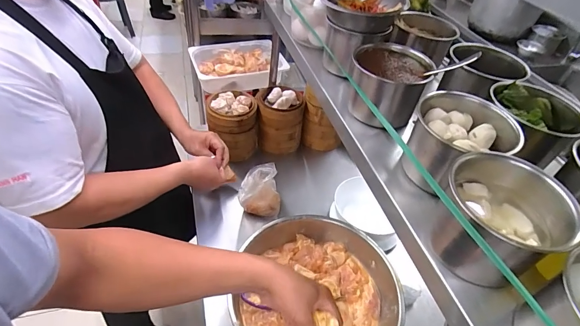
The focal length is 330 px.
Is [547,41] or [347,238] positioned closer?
[347,238]

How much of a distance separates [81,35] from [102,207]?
34.4 centimetres

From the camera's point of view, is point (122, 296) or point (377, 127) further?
point (377, 127)

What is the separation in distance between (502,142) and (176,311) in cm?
144.1

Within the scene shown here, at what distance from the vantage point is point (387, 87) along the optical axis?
479 mm

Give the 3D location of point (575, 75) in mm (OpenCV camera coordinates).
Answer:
(1718, -525, 1994)

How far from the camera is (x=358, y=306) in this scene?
68.4cm

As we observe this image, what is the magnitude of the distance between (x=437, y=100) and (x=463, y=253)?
8.04 inches

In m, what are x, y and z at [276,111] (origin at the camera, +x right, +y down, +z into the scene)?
(-0.040, -0.152, 0.980)

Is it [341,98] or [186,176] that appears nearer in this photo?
[341,98]

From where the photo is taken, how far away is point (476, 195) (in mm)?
368

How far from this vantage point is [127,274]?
41.2cm

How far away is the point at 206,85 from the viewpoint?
1.46 meters

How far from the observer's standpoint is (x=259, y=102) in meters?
0.99

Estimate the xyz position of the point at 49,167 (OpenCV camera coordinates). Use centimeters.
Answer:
(-39.4, 0.8, 54.2)

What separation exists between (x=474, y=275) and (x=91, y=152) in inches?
26.86

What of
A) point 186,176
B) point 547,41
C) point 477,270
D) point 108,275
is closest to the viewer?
point 477,270

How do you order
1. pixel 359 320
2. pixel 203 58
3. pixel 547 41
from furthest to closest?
pixel 547 41 > pixel 203 58 > pixel 359 320

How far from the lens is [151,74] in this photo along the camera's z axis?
929 mm

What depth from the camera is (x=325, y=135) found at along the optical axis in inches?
42.45

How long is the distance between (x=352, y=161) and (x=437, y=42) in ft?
1.65

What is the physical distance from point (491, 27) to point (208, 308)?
2276 millimetres

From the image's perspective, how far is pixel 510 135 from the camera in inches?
16.43
